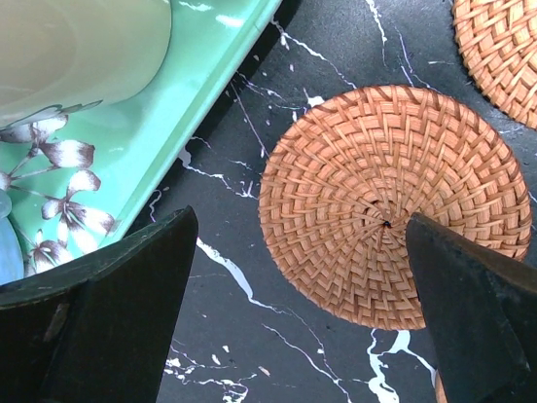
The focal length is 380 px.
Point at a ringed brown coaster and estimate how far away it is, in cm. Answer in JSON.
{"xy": [376, 155], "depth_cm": 13.9}
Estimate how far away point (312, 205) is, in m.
0.150
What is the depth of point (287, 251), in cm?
15.8
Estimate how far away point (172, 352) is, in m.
0.218
